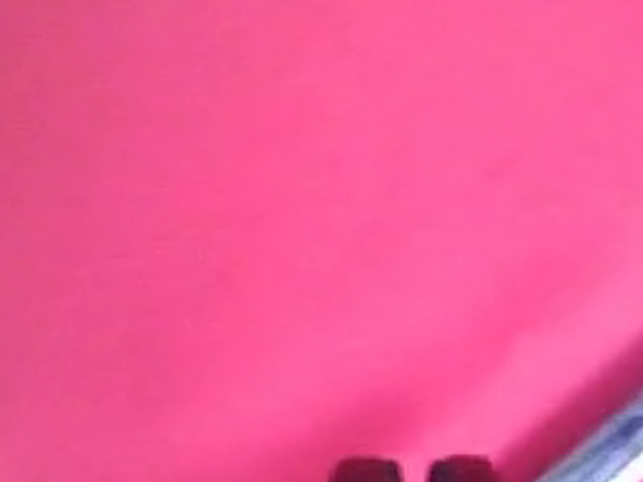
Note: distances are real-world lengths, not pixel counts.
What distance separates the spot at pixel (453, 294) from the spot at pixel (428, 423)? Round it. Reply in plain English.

About 0.02 meters apart.

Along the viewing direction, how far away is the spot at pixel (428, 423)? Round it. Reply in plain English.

Somewhere near 0.20 meters.

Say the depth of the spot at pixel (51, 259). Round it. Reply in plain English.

It's about 0.21 meters away.

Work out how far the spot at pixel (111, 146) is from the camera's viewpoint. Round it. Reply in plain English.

It's 0.20 meters away.

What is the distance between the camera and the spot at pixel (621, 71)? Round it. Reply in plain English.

Approximately 0.18 meters.

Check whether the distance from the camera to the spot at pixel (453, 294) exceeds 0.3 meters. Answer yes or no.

no

